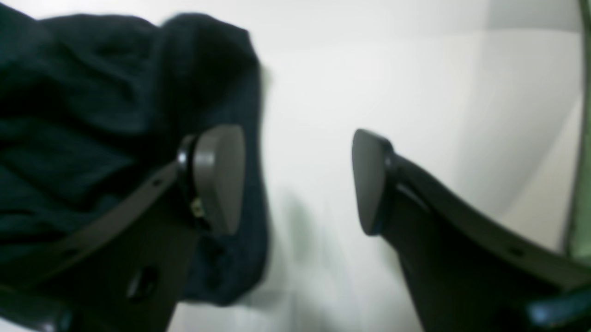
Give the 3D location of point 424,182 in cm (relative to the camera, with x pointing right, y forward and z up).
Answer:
(3.8, 7.5, -0.5)

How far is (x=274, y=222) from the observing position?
0.603 ft

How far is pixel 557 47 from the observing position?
0.234 metres

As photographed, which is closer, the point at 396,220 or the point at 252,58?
the point at 396,220

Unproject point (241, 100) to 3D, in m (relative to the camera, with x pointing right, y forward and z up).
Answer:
(-0.038, 0.177, 0.046)

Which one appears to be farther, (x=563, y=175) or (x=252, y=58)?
(x=563, y=175)

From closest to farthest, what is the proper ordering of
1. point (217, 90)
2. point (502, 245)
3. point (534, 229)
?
point (502, 245)
point (217, 90)
point (534, 229)

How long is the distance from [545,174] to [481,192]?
3.11 inches

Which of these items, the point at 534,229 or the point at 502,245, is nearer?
the point at 502,245

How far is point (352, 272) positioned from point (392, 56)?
0.572 feet

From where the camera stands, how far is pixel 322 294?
0.641 ft

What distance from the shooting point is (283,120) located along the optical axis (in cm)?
18.3

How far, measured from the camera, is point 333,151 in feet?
0.631

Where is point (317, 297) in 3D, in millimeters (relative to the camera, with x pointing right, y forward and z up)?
(17, 195, -101)

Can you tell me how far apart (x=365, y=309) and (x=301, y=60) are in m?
0.201

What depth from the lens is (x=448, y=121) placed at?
21.5cm

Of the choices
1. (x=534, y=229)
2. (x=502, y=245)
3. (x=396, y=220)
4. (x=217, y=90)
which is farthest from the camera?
(x=534, y=229)

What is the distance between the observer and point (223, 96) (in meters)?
0.175

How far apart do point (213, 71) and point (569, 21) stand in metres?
0.333

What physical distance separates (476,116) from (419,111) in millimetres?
59

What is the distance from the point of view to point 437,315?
2.64 inches

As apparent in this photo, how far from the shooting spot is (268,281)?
0.607ft

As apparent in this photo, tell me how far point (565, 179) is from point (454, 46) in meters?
0.185
